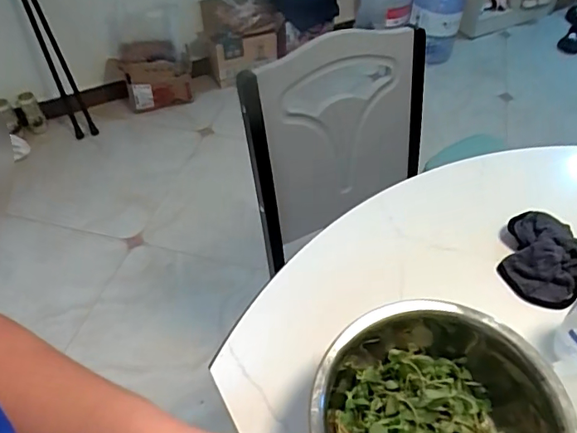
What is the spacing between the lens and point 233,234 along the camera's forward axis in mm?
1681

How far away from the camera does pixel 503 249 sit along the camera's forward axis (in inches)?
28.11

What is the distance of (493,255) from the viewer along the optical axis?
0.710m

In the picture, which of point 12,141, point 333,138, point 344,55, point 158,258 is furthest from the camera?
point 12,141

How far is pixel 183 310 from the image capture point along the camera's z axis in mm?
1525

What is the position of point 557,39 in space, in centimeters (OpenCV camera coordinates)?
(129.5, -85.3, 233.7)

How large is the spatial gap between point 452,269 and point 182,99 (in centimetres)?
185.4

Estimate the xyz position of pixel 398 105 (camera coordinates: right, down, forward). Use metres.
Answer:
(0.207, -0.208, 0.933)

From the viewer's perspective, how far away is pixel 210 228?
5.774 feet

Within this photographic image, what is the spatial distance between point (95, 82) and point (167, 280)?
44.40 inches

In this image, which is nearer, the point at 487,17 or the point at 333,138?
the point at 333,138

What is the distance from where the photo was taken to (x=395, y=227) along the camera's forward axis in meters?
0.775

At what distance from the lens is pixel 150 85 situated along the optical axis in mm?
2242

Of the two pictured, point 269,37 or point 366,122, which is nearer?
point 366,122

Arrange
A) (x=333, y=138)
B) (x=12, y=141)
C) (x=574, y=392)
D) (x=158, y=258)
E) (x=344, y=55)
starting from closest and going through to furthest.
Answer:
(x=574, y=392)
(x=344, y=55)
(x=333, y=138)
(x=158, y=258)
(x=12, y=141)

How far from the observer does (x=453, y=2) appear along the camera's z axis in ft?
6.559

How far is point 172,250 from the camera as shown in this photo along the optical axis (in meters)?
1.720

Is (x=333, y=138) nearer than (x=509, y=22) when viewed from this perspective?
Yes

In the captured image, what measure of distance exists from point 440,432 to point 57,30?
232.4cm

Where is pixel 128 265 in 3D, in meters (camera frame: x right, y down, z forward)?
(-0.513, 0.157, 1.668)

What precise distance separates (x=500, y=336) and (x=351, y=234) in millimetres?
290

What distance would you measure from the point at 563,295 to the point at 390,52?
0.502m

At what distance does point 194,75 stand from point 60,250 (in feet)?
3.794
